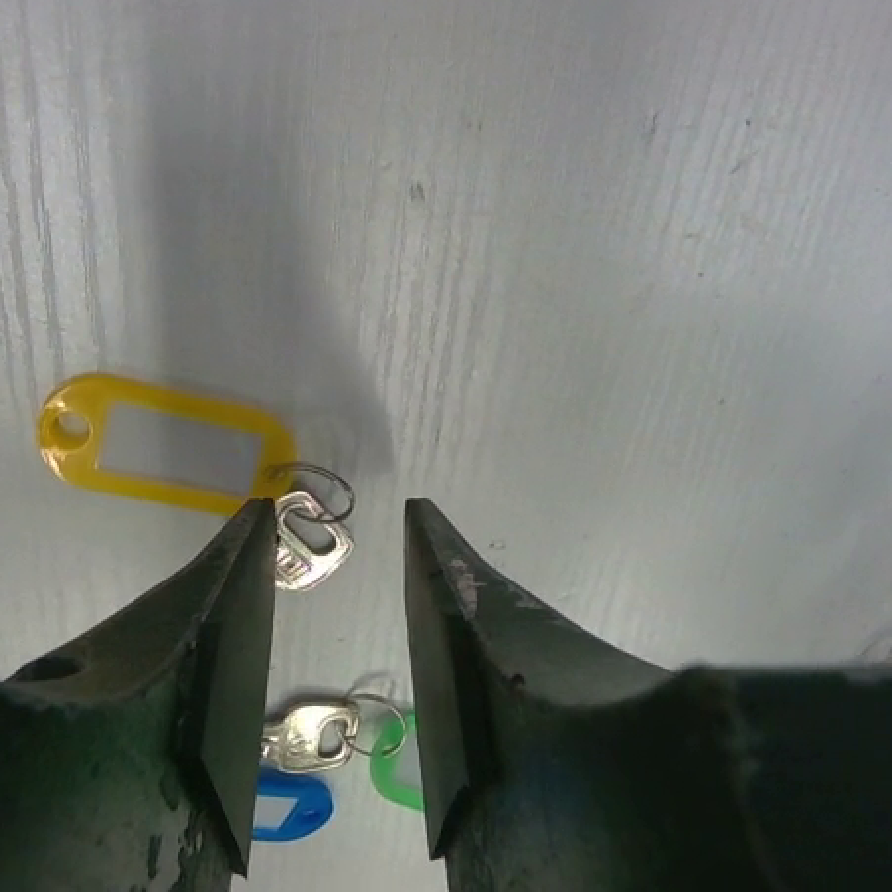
Operator: Roughly how long would you say the yellow-tagged key is? Answer in a sentence.
Robot: The object referred to as the yellow-tagged key is roughly 4.9 cm long.
Operator: Looking at this photo, what's the depth of the blue tag? Answer in a sentence.
Robot: The camera is separated from the blue tag by 19.8 cm.
Operator: camera to the yellow-tagged key distance pls
Tell me briefly.
Robot: The scene depth at the yellow-tagged key is 14.2 cm.
Operator: Find the real distance, not the image one, between the yellow-tagged key near (80, 406) and the blue tag near (311, 807). Answer in a sentence.
Robot: The Euclidean distance from the yellow-tagged key near (80, 406) to the blue tag near (311, 807) measures 12.4 cm.
